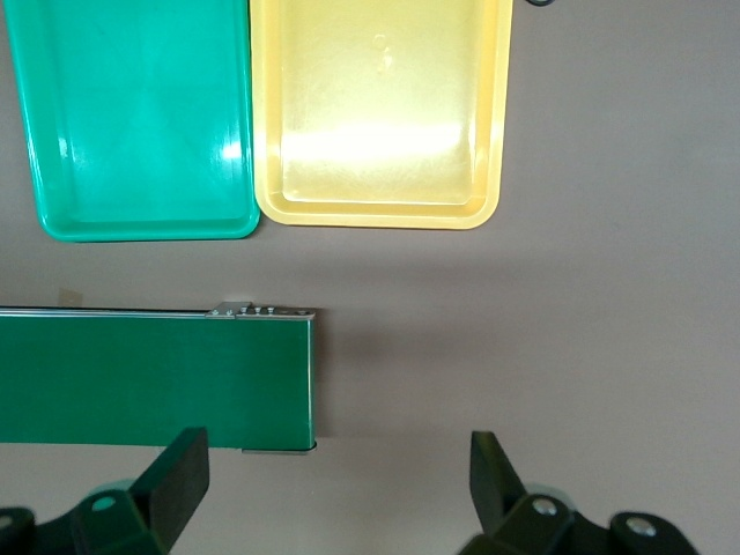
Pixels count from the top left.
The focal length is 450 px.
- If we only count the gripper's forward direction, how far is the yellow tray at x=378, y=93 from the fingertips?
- 35.4 cm
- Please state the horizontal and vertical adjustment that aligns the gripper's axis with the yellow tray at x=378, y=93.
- right: 2.0 cm; up: 22.5 cm
